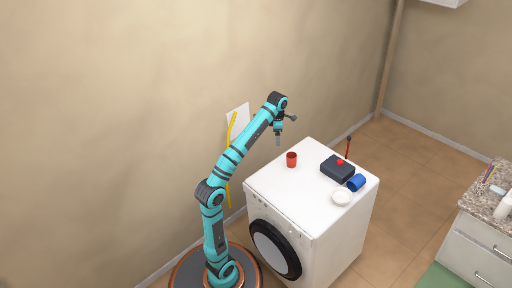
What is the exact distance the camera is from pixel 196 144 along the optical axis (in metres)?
2.294

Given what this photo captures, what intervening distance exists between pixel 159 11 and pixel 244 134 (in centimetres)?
72.4

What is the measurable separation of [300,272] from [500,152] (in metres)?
2.328

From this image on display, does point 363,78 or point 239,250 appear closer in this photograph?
point 239,250

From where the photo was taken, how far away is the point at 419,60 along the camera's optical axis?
3.370m

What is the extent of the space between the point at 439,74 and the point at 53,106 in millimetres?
3172

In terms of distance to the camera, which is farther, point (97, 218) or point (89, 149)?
point (97, 218)

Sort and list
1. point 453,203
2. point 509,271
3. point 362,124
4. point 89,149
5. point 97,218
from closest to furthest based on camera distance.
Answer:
point 89,149 < point 97,218 < point 509,271 < point 453,203 < point 362,124

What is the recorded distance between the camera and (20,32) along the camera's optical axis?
1352 millimetres

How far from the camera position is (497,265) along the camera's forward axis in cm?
221.4

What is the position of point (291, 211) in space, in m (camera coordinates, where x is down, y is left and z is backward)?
(0.386, -0.203, -2.011)

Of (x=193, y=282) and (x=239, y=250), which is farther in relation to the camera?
(x=239, y=250)

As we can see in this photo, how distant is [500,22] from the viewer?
2.717m

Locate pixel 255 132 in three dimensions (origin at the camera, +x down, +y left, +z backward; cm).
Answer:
(-5.4, 0.2, -164.7)

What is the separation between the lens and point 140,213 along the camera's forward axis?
88.47 inches

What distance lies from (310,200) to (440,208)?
5.187 ft

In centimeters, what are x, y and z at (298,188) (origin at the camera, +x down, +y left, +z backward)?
(27.1, -25.8, -213.6)

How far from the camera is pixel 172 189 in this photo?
2342mm

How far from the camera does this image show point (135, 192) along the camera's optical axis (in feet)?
7.002

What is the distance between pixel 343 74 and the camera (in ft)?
10.287

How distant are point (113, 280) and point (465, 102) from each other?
10.772 feet

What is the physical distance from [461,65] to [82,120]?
10.012 ft

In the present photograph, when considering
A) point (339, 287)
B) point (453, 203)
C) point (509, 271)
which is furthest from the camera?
point (453, 203)
